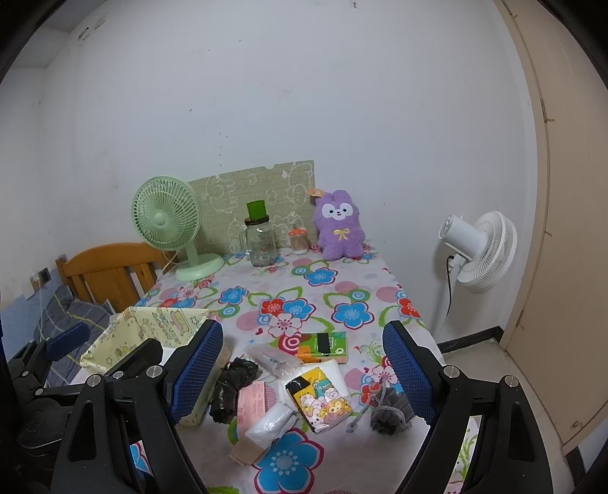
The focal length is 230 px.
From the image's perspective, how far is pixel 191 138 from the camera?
66.2 cm

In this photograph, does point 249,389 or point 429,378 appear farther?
point 249,389

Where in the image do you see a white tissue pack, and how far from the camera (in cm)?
(272, 422), 22.7 cm

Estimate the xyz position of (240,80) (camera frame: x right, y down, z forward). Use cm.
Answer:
(-20.4, -59.3, 58.4)

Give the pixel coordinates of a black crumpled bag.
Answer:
(231, 387)

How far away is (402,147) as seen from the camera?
26.45 inches

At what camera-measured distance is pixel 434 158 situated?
0.677 metres

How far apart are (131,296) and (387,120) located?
4.224ft

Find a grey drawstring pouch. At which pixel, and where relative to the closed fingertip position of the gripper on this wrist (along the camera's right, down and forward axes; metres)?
(391,412), offset (0.096, 0.128, 0.074)

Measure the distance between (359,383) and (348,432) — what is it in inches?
3.09

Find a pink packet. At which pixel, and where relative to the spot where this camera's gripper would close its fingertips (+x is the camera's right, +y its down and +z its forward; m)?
(252, 404), offset (-0.067, 0.155, 0.135)

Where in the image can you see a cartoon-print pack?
(323, 397)

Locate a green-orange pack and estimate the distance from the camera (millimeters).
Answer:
(325, 344), 337 millimeters

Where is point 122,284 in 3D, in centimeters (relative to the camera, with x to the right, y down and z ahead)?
(-84.2, 10.9, 85.8)

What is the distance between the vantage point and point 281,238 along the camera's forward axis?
2.658 feet

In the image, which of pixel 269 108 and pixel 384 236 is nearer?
pixel 269 108

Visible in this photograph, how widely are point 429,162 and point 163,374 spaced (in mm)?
886

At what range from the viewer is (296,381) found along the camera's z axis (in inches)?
10.23

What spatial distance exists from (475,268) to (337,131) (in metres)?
0.625

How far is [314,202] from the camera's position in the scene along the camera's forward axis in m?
0.759

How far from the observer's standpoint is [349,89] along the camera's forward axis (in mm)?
599

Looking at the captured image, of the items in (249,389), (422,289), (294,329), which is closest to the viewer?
(249,389)

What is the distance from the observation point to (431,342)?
32.8 centimetres
